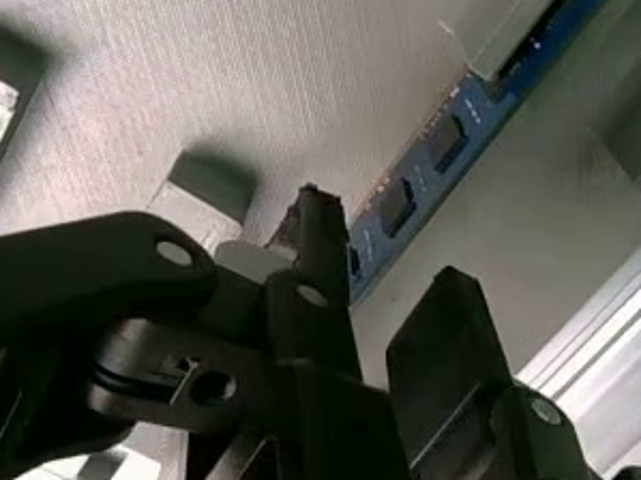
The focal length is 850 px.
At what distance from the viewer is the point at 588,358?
0.196 meters

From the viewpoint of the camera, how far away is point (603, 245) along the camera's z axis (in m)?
0.178

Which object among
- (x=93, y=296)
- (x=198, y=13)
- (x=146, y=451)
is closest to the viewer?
(x=93, y=296)

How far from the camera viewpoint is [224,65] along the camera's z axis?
0.537ft

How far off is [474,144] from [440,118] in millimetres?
21

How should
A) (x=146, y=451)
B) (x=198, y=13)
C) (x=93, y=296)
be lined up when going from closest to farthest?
(x=93, y=296) → (x=198, y=13) → (x=146, y=451)

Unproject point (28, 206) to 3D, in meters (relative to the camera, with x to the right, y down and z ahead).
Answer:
(-0.060, -0.007, 0.177)

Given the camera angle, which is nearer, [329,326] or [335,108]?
[329,326]

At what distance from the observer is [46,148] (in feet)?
0.564

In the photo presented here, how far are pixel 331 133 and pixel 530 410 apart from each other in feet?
0.236

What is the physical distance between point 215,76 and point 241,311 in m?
0.063

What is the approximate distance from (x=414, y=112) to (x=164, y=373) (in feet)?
0.267

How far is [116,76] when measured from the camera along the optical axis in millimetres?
165

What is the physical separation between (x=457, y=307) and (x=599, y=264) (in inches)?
1.93

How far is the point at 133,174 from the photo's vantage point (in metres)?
0.174

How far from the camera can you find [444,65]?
0.163 m

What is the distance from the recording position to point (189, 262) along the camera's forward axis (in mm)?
114

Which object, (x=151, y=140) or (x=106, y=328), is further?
(x=151, y=140)

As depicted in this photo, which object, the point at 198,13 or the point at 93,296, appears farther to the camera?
the point at 198,13

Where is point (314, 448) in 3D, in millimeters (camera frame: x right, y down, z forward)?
(-1, 22, 86)

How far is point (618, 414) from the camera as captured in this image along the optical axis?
203mm

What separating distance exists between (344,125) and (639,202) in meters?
0.062

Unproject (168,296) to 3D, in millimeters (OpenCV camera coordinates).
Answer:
(-19, 7, 108)
